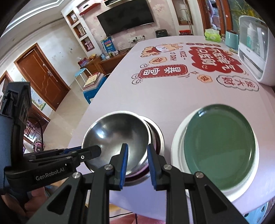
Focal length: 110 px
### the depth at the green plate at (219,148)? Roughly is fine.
roughly 15 centimeters

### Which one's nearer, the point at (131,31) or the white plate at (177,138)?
the white plate at (177,138)

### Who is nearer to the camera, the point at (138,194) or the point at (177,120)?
the point at (138,194)

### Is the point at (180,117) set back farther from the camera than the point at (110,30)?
no

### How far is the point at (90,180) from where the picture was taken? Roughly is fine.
roughly 6 centimeters

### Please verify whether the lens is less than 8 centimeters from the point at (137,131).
no

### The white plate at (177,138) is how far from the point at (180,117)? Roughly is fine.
roughly 7 centimeters

